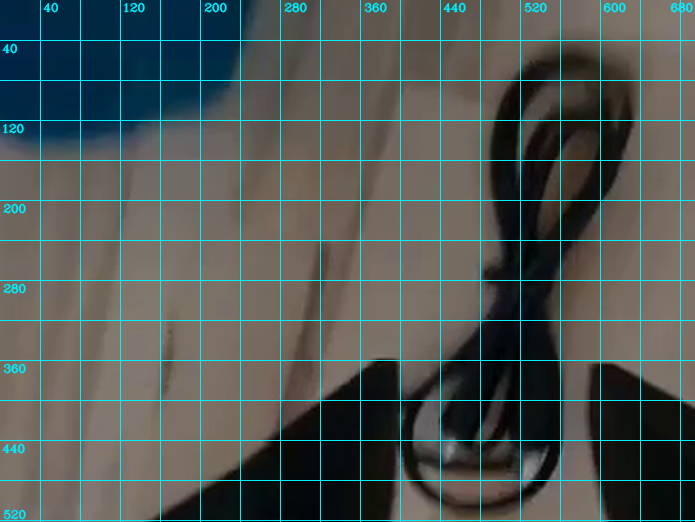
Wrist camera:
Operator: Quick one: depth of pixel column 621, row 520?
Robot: 3.5 inches
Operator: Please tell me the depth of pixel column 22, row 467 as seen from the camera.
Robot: 9.6 inches
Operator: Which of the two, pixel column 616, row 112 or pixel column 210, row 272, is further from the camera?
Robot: Pixel column 210, row 272
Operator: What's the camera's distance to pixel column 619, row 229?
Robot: 7.5 inches
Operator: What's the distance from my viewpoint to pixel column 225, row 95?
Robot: 8.2 inches
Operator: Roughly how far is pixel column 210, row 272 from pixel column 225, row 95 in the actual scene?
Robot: 2.1 inches
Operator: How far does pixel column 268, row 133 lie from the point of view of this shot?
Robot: 8.2 inches
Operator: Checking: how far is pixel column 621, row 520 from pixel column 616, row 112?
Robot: 5.0 inches
